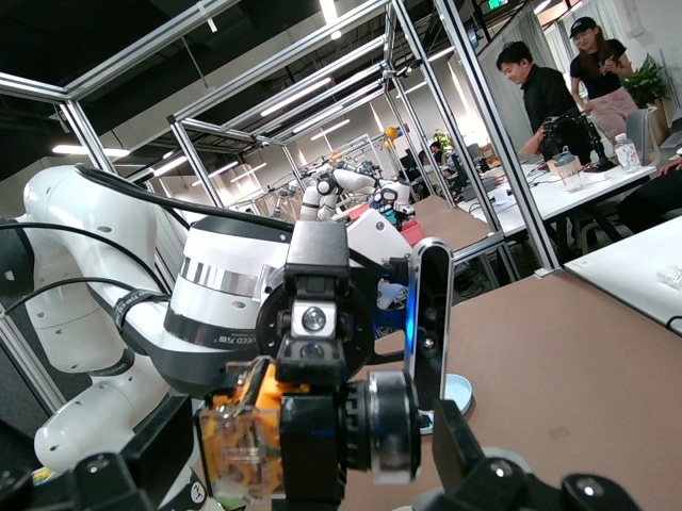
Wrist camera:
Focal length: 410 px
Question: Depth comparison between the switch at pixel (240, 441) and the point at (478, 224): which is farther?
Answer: point at (478, 224)

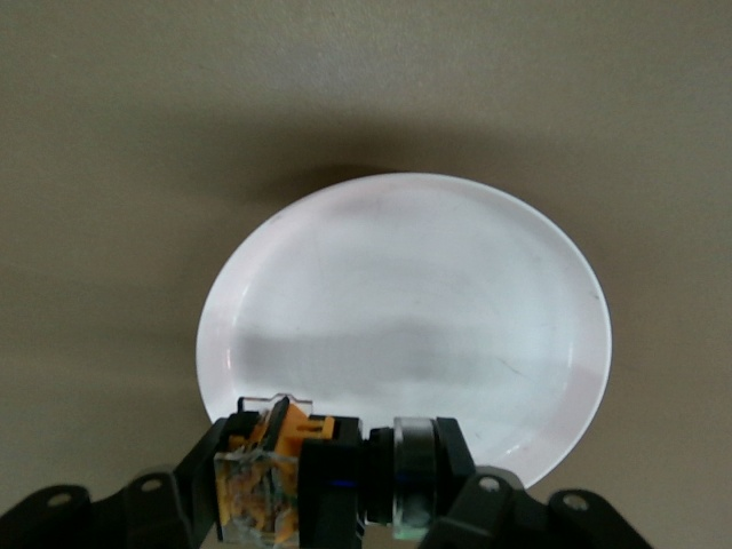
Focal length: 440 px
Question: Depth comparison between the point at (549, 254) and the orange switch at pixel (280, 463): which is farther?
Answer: point at (549, 254)

